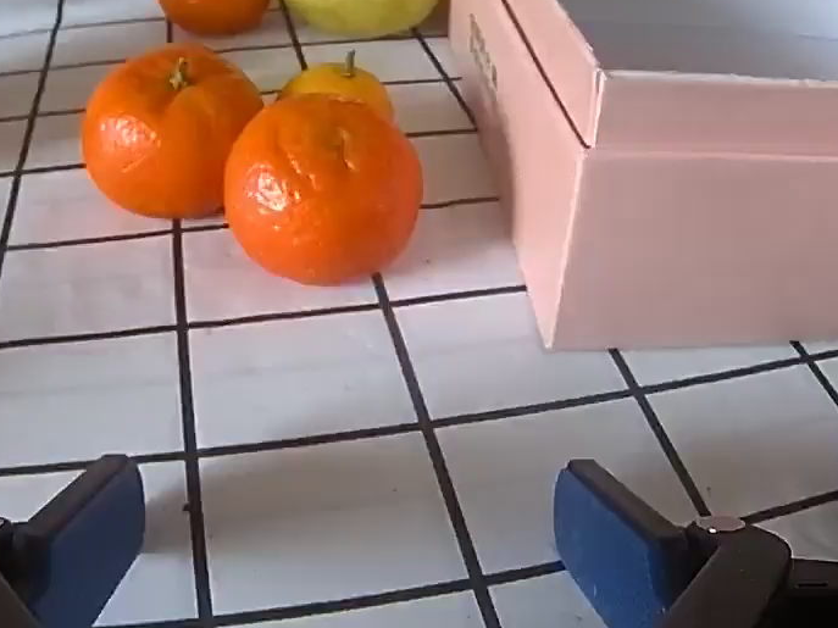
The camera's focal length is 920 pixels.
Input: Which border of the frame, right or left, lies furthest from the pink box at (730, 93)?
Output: left
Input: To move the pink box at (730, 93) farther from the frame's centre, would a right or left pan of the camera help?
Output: left
